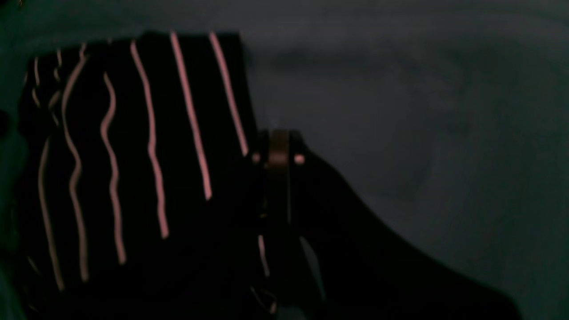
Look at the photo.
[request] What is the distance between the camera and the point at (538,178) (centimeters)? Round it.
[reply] 15
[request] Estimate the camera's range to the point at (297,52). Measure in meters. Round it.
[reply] 0.20
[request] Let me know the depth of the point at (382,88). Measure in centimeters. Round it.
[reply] 18
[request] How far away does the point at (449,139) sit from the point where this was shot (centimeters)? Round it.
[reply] 17
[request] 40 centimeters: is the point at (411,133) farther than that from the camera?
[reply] No
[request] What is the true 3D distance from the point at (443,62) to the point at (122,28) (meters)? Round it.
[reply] 0.30
